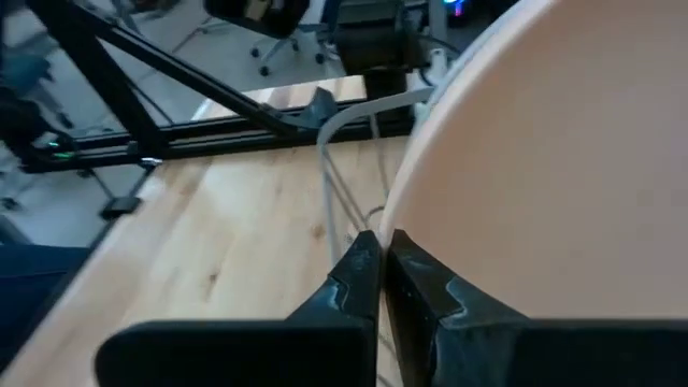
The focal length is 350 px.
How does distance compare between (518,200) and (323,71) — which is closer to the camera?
(518,200)

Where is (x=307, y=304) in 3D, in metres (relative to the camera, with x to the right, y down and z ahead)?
(-0.007, 0.021, 0.064)

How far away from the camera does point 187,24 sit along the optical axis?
3470 millimetres

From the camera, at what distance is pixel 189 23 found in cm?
349.0

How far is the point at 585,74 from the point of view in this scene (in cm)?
10.3

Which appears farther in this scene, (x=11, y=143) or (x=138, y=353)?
(x=11, y=143)

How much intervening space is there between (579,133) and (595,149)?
10 mm

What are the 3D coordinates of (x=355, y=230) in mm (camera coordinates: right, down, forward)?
(12, 40, 366)

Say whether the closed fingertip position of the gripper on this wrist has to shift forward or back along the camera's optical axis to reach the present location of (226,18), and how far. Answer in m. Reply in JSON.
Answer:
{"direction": "forward", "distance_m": 0.077}

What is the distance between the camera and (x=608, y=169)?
4.82 inches

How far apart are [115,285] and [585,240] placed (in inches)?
17.17

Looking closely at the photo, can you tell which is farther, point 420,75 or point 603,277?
point 420,75

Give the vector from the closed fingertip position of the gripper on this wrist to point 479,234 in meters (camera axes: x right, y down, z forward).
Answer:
(0.037, -0.004, 0.013)

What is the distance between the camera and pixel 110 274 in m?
0.396

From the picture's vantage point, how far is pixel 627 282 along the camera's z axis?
5.46 inches

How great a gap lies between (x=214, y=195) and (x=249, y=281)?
0.522 ft

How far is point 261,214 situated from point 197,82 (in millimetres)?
193

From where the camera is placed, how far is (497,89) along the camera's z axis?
9.8 centimetres

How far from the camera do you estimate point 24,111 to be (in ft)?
1.791

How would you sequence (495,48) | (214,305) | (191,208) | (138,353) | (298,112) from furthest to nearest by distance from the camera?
(298,112) → (191,208) → (214,305) → (495,48) → (138,353)

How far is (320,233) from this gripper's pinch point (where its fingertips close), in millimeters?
265

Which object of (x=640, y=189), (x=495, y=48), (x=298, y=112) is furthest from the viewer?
(x=298, y=112)

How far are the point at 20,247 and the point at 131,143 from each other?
1.111 ft

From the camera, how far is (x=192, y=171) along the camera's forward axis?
0.507 meters

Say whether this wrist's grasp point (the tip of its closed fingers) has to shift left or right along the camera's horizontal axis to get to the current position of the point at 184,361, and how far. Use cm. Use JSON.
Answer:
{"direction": "left", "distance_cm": 2.6}

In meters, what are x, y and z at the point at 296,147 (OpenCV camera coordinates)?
(-0.068, -0.064, 0.493)

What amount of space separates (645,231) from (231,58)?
3042mm
